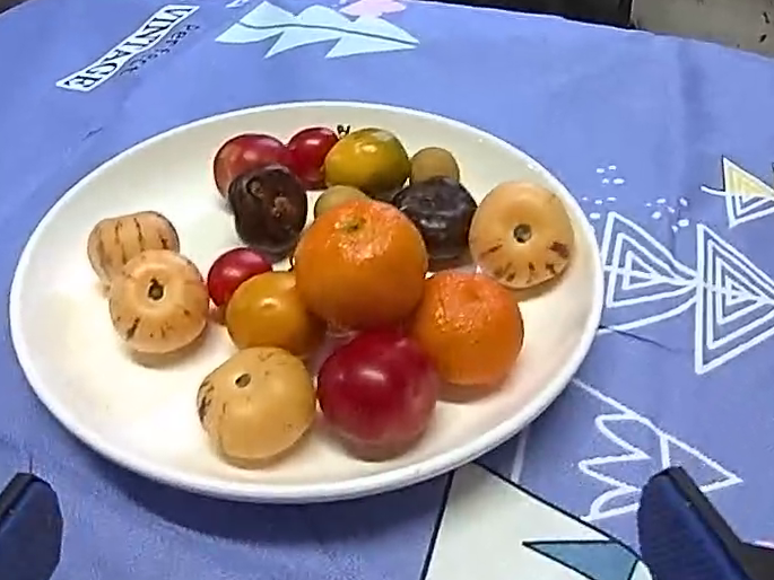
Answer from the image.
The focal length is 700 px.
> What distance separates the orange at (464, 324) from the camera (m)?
0.247 m
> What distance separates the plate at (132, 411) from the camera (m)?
0.260 m
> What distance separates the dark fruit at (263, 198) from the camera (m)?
0.314 m
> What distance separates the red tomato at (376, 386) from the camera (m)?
0.229 m
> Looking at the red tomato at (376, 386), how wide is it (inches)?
1.5 in
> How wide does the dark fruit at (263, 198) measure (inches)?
1.4 in
